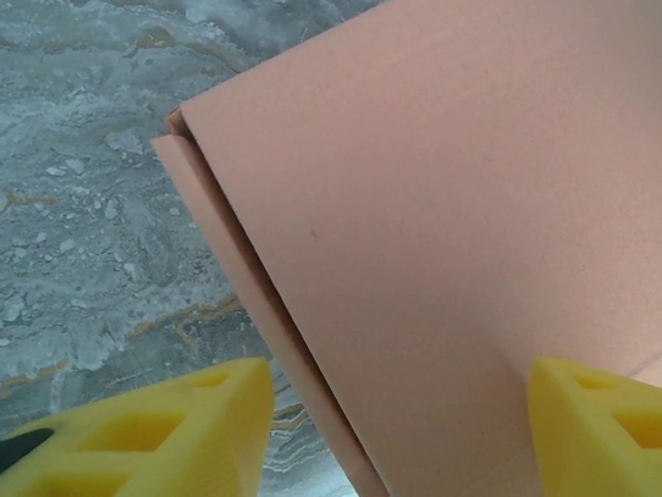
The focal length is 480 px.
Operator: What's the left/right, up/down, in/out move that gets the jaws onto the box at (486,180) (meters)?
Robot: right: 0.020 metres, then up: 0.028 metres, then forward: 0.036 metres
